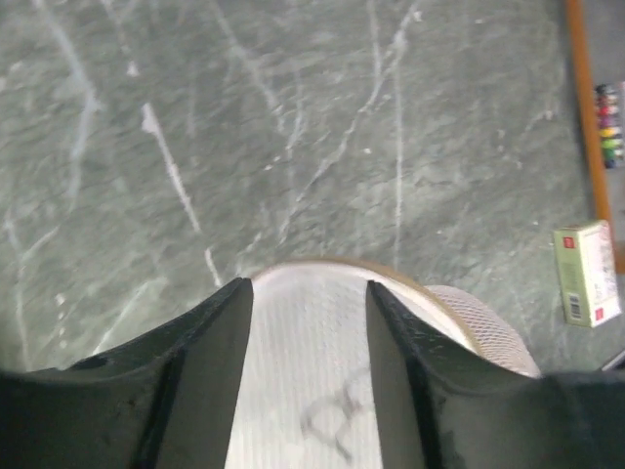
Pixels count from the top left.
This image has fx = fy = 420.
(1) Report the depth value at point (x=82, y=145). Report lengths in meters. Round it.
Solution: About 0.29 meters
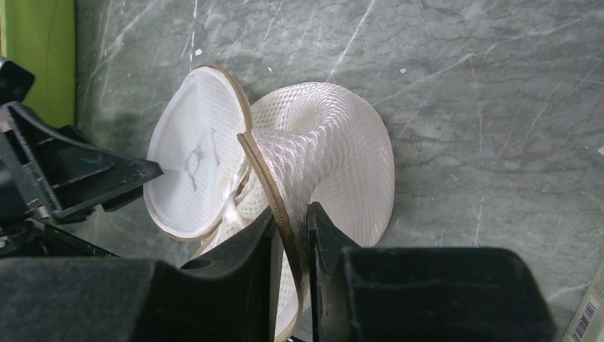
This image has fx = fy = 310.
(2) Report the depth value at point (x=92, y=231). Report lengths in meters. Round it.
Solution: About 0.41 meters
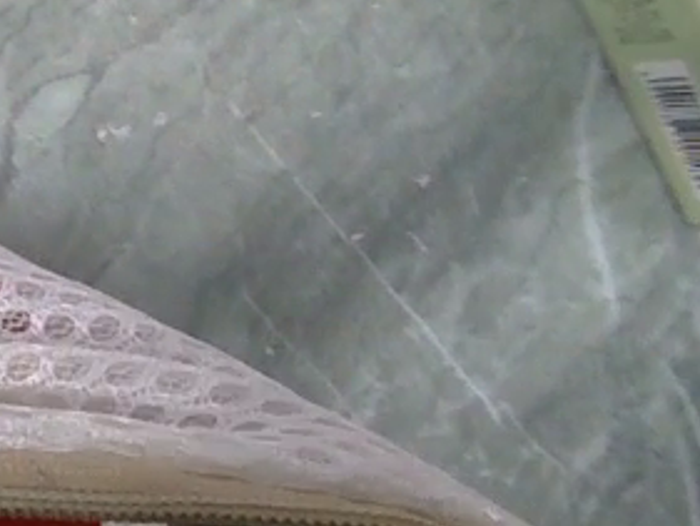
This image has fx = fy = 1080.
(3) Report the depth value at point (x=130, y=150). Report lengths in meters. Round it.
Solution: About 0.20 meters
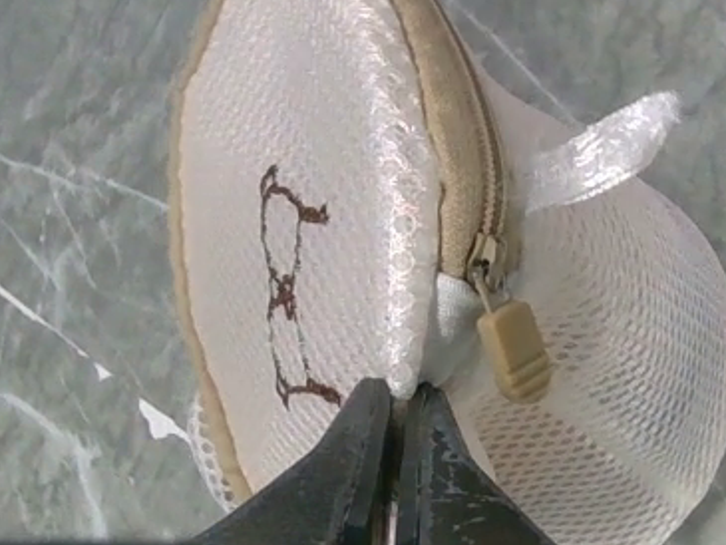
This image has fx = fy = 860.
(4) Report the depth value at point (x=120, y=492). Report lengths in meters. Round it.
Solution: About 0.37 meters
